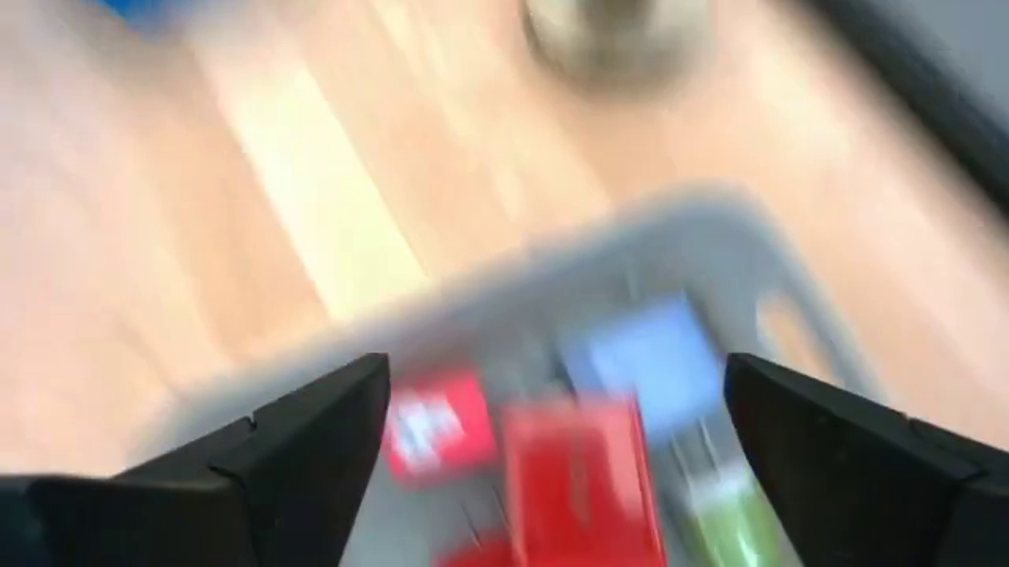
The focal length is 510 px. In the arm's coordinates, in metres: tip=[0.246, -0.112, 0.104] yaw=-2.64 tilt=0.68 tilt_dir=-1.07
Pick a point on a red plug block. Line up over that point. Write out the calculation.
Red plug block: pixel (579, 481)
Spot straight below the gripper: (534, 412)
Error right in the picture ≈ 0.012 m
Error up in the picture ≈ -0.024 m
Picture right, in the arm's axes = (cos(yaw), sin(yaw)) = (cos(-2.64), sin(-2.64)) = (-0.877, -0.481)
Picture up, in the arm's axes = (-sin(yaw), cos(yaw)) = (0.481, -0.877)
Move = error right × picture right + error up × picture up = 0.012 × (-0.877, -0.481) + (-0.024) × (0.481, -0.877) = (-0.022, 0.015) m
Target = tip + move = (0.246, -0.112) + (-0.022, 0.015) = (0.224, -0.097) m
Length of the move = √((-0.022)² + 0.015²) = 0.027 m
Already lined up (within 0.02 m)? 0.027 ≥ 0.02, so no
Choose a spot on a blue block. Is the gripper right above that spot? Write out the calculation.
Blue block: pixel (647, 356)
Spot straight below the gripper: (534, 412)
Error right in the picture ≈ 0.041 m
Error up in the picture ≈ 0.019 m
Picture right, in the arm's axes = (cos(yaw), sin(yaw)) = (cos(-2.64), sin(-2.64)) = (-0.877, -0.481)
Picture up, in the arm's axes = (-sin(yaw), cos(yaw)) = (0.481, -0.877)
Move = error right × picture right + error up × picture up = 0.041 × (-0.877, -0.481) + 0.019 × (0.481, -0.877) = (-0.027, -0.036) m
Target = tip + move = (0.246, -0.112) + (-0.027, -0.036) = (0.219, -0.148) m
Length of the move = √((-0.027)² + (-0.036)²) = 0.045 m
Lined up (within 0.02 m)? 0.045 ≥ 0.02, so no
